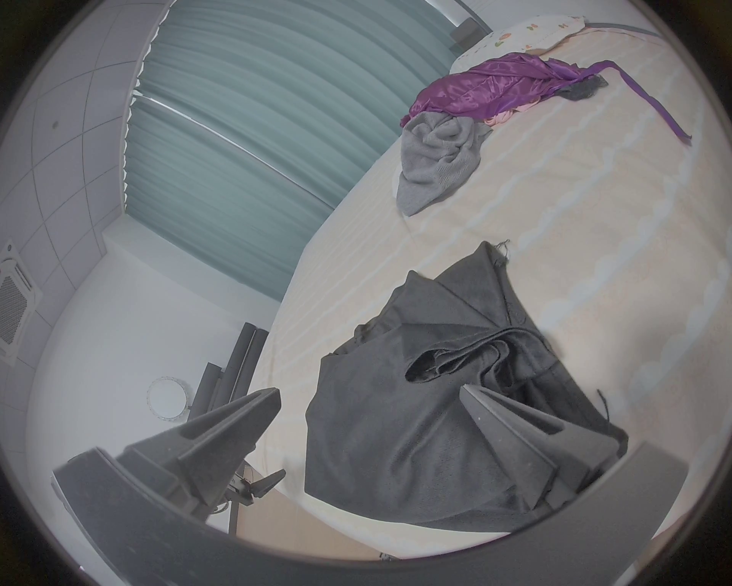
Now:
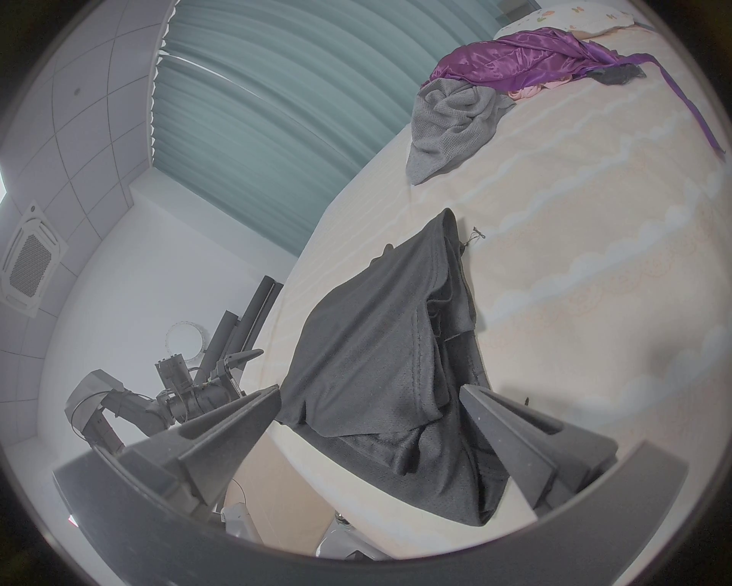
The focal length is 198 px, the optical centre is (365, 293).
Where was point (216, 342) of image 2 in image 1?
[201, 397]
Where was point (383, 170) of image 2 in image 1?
[363, 205]
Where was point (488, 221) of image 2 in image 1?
[505, 242]
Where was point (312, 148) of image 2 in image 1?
[285, 190]
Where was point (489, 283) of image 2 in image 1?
[527, 298]
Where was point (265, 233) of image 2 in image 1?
[242, 279]
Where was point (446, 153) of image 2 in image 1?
[442, 182]
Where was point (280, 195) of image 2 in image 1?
[255, 239]
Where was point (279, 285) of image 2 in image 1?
[263, 332]
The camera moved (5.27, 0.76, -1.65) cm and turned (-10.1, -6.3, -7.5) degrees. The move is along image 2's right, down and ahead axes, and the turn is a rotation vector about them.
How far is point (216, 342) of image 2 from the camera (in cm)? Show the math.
In image 1: (201, 397)
Lens distortion: too large to triangulate
Depth ≈ 187.6 cm
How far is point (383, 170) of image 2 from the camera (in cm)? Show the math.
In image 1: (363, 205)
Lens distortion: too large to triangulate
Depth ≈ 65.9 cm
